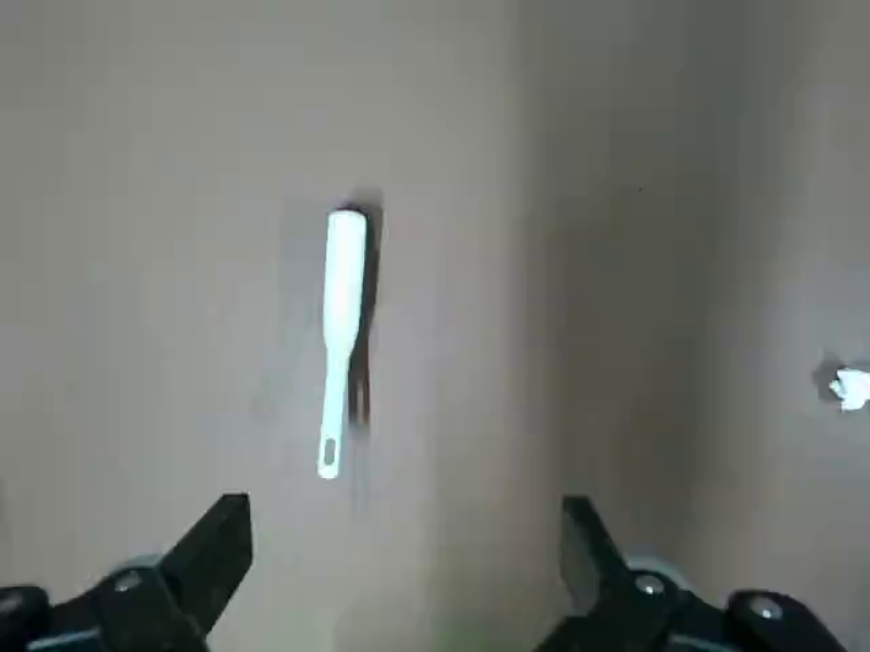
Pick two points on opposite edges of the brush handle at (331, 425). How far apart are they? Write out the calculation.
Actual size ~ 14.1 cm
Opposite edges: (327, 479), (338, 358)
Size in pixels = sqrt((338 - 327)**2 + (479 - 358)**2) = 121 px
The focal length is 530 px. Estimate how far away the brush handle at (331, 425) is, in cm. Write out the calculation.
Depth = focal length * actual size / size in pixels = 530 * 14.1 / 121 = 61.8 cm
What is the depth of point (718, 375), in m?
0.610
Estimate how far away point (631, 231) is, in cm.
58.1
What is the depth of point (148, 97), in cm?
55.9
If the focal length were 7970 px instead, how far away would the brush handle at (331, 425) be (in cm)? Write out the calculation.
Depth = focal length * actual size / size in pixels = 7970 * 14.1 / 121 = 928.7 cm
